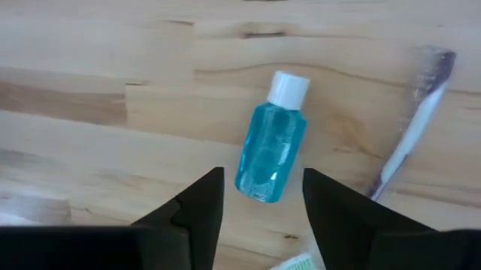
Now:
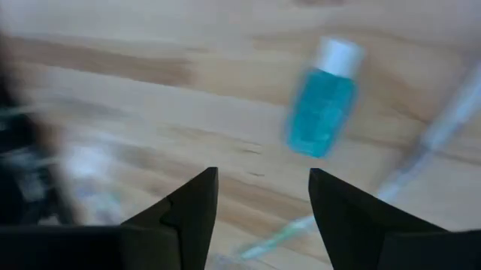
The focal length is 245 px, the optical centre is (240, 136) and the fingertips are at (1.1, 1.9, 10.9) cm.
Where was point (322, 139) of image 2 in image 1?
[273, 179]
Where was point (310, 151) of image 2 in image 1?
[263, 194]
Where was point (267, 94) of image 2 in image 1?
[211, 132]
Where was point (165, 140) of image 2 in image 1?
[95, 190]
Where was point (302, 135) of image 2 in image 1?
[253, 175]
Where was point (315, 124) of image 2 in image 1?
[266, 162]
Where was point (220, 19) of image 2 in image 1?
[160, 51]
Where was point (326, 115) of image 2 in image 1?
[277, 151]
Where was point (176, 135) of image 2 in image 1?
[108, 183]
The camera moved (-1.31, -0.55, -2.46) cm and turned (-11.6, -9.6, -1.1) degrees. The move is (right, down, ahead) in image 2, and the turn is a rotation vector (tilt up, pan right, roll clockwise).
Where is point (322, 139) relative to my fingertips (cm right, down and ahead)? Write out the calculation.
In image 1: (273, 179)
Lens distortion: small
Without the rotation = (273, 179) rotated by (11.6, 9.6, 1.1) degrees = (315, 131)
Parallax in y = 131 - 139 = -8 px, too small to triangulate
Estimated depth ≈ 19.6 cm
Right of the camera = (x - centre x) * depth / focal length = (322 - 240) * 19.6 / 245 = 6.6 cm
Down from the camera = (y - centre y) * depth / focal length = (139 - 136) * 19.6 / 245 = 0.2 cm
From the fingertips = (right, down, depth) - fingertips = (6.6, 0.2, 19.6) - (1.1, 1.9, 10.9) = (5.5, -1.7, 8.7) cm
Between the fingers? no
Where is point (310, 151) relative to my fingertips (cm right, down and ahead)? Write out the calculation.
In image 1: (263, 194)
Lens distortion: small
Without the rotation = (263, 194) rotated by (11.6, 9.6, 1.1) degrees = (304, 145)
Parallax in x = 304 - 310 = -6 px, too small to triangulate
Estimated depth ≈ 20.3 cm
Right of the camera = (x - centre x) * depth / focal length = (310 - 240) * 20.3 / 245 = 5.8 cm
Down from the camera = (y - centre y) * depth / focal length = (151 - 136) * 20.3 / 245 = 1.2 cm
From the fingertips = (right, down, depth) - fingertips = (5.8, 1.2, 20.3) - (1.1, 1.9, 10.9) = (4.7, -0.7, 9.4) cm
Between the fingers? no
